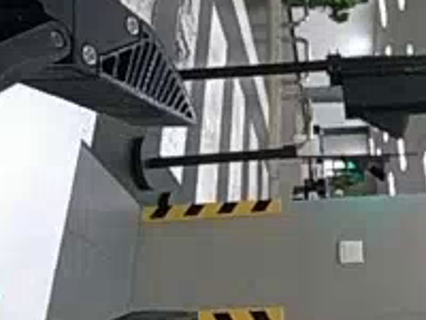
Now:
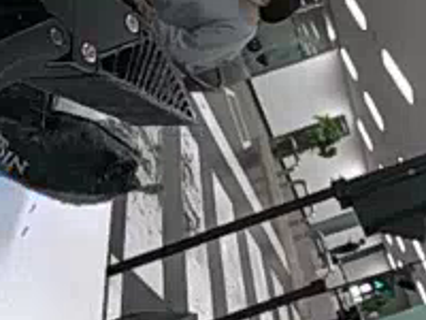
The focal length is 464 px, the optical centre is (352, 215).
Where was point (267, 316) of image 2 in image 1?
[236, 166]
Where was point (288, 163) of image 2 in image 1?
[296, 15]
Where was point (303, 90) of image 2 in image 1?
out of view
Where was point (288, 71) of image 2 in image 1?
out of view
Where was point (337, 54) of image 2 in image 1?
out of view
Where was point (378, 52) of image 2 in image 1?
out of view
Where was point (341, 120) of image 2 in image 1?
out of view
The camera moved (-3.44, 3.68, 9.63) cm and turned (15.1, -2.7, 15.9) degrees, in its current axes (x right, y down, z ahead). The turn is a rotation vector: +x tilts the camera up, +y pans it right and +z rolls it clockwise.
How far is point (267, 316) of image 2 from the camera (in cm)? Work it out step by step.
Match in image 1: (236, 166)
Lens distortion: small
With the camera's turn undone = (236, 166) rotated by (-15.1, 2.7, -15.9) degrees = (265, 318)
Parallax in x = 265 - 267 = -2 px, too small to triangulate
Estimated depth ≈ 496.6 cm
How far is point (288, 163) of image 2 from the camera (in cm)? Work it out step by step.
Match in image 1: (296, 15)
Lens distortion: small
With the camera's turn undone = (296, 15) rotated by (-15.1, 2.7, -15.9) degrees = (288, 165)
Parallax in y = 165 - 163 = 2 px, too small to triangulate
Estimated depth ≈ 771.9 cm
